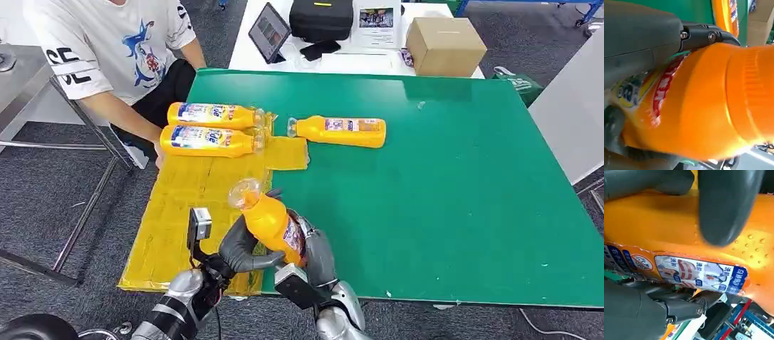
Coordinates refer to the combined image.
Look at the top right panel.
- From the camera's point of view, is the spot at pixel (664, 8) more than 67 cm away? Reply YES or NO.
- NO.
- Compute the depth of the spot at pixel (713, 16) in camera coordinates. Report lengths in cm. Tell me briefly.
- Relative to the camera, the spot at pixel (713, 16) sits at a depth of 45.4 cm.
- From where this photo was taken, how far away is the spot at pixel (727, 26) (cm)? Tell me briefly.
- The spot at pixel (727, 26) has a depth from the camera of 45.1 cm.
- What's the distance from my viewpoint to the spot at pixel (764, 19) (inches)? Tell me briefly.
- The spot at pixel (764, 19) lies at roughly 29.7 in from the camera.
